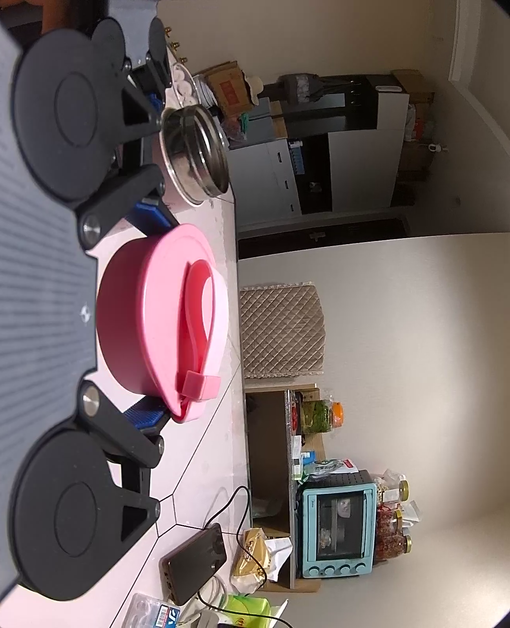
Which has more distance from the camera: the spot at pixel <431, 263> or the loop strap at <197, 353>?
The spot at pixel <431, 263> is the farther one.
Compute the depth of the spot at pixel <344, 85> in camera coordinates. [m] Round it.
Somewhere near 1.7 metres.
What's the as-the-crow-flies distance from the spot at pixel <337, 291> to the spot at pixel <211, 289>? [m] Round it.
1.4 metres or so.
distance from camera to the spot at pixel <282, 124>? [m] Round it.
Roughly 2.1 metres.
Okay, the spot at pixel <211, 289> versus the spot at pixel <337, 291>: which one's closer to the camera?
The nearer one is the spot at pixel <211, 289>.
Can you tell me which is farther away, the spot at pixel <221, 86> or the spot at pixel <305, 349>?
The spot at pixel <221, 86> is deeper.
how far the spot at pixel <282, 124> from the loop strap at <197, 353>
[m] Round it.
Around 2.6 metres, point to point.
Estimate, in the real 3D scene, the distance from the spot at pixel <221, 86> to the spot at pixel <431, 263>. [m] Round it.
Looks like 1.8 metres.
